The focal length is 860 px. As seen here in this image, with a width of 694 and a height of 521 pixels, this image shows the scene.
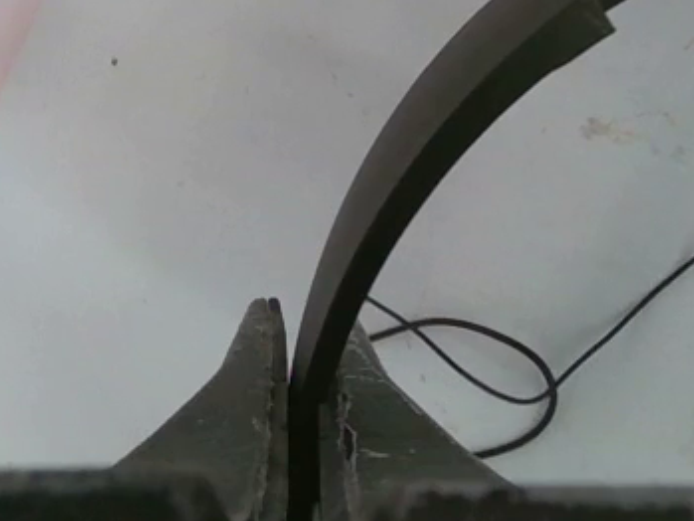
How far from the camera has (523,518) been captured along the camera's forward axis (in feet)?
0.112

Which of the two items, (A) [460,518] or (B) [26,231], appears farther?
(B) [26,231]

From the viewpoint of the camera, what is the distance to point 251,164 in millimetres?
505

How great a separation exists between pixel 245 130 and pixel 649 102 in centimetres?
23.3

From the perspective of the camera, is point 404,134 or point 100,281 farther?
point 100,281

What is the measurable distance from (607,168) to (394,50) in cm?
13.8

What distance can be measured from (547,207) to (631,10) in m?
0.102

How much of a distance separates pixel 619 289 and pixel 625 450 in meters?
0.070

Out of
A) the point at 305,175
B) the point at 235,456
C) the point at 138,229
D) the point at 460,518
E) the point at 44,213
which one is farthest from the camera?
the point at 44,213

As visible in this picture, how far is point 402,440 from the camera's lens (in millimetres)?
86

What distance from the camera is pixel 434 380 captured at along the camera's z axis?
1.397ft

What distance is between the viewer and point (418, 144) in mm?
93

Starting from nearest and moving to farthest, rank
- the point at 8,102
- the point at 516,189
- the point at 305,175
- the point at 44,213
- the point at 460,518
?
the point at 460,518
the point at 516,189
the point at 305,175
the point at 44,213
the point at 8,102

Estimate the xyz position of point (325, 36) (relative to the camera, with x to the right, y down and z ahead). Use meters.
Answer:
(-0.013, -0.131, 0.493)

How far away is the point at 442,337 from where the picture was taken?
427 mm

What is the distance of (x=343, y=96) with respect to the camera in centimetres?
48.0

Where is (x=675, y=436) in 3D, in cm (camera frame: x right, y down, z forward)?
(13.8, 7.4, 36.8)

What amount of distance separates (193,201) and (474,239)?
18.6 cm

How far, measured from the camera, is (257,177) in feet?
1.644

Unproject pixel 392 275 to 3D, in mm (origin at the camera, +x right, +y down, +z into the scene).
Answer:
(23, 7, 446)

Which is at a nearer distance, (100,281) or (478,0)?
(478,0)

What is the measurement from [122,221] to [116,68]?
4.37 inches

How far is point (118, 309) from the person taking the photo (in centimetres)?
53.9
